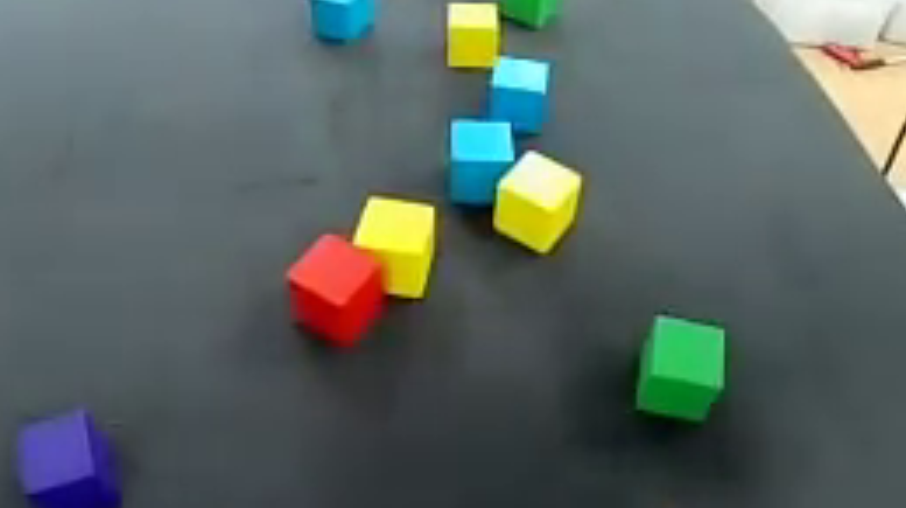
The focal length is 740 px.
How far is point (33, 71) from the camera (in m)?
0.473
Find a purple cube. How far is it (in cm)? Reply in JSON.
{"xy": [71, 481], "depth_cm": 25.1}
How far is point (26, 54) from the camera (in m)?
0.490
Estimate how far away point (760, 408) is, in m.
0.289
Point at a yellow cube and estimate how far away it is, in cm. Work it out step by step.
Location: (397, 229)
Opposite edges: (387, 291), (400, 201)
Apparent span = √((400 − 387)² + (291 − 201)²) = 91 px
True span ≈ 4.1 cm
Distance from the camera = focal length × true span ÷ apparent span = 740 × 4.1 ÷ 91 = 33.3 cm
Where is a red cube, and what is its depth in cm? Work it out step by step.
Location: (334, 282)
Opposite edges: (309, 328), (362, 250)
Apparent span = √((362 − 309)² + (328 − 250)²) = 94 px
True span ≈ 4.0 cm
Distance from the camera = focal length × true span ÷ apparent span = 740 × 4.0 ÷ 94 = 31.5 cm
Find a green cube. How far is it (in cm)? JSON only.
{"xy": [683, 352], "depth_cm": 27.6}
